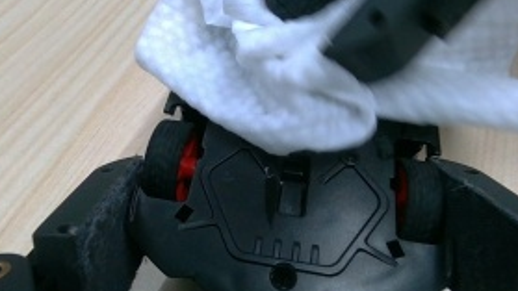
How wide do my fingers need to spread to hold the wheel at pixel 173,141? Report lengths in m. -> I'd put it at 0.011 metres.
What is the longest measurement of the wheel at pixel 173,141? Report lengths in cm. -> Around 1.7 centimetres long.
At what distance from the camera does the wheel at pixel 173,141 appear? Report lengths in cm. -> Roughly 8.6 centimetres.
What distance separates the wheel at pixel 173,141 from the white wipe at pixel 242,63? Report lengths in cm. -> Best guess: 2.2 centimetres.
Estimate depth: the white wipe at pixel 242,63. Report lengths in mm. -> 86 millimetres from the camera.
